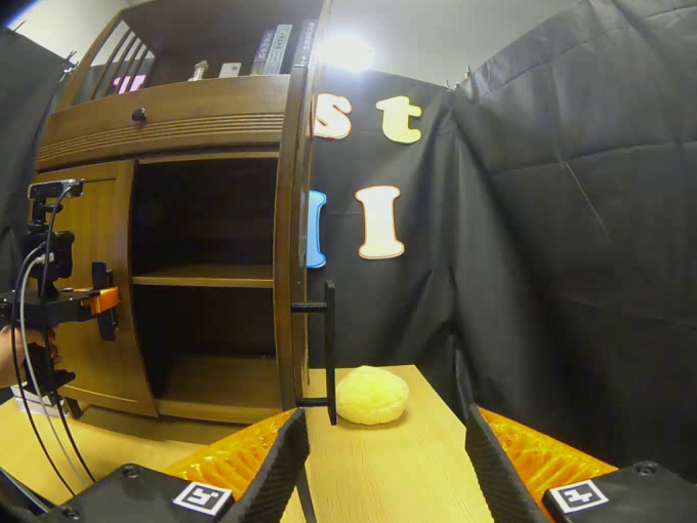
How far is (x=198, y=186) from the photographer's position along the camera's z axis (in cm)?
82.3

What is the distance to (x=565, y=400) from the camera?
0.663 meters

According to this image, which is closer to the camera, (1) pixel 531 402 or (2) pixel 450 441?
(2) pixel 450 441

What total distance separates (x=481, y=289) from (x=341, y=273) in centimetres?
56.0

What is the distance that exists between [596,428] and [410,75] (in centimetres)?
183.2

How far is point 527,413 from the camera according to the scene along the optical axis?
78.6cm

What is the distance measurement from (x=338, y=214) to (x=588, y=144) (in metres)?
0.960

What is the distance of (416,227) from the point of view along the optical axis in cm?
133.9

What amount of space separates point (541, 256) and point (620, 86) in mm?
552

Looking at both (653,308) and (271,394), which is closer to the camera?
(653,308)

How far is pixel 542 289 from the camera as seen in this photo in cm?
77.7

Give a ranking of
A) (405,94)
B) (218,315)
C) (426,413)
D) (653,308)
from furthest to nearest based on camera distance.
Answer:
(405,94), (218,315), (426,413), (653,308)

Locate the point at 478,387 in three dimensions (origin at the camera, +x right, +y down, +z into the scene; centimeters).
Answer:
(43.3, 48.6, 98.7)

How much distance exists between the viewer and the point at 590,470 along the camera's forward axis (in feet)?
0.208

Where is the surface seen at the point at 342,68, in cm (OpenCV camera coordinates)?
(-5.8, -106.4, 135.4)

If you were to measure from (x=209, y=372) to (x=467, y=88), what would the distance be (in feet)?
5.039

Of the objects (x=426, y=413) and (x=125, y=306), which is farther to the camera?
(x=426, y=413)

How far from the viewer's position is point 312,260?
4.296 feet

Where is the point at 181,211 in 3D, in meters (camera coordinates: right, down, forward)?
(-0.462, -0.157, 0.822)

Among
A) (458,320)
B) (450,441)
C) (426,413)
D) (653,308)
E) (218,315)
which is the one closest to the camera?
(653,308)

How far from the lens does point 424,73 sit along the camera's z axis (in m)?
1.457

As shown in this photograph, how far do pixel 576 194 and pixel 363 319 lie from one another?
972mm

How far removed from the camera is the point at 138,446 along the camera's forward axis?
48.8 cm
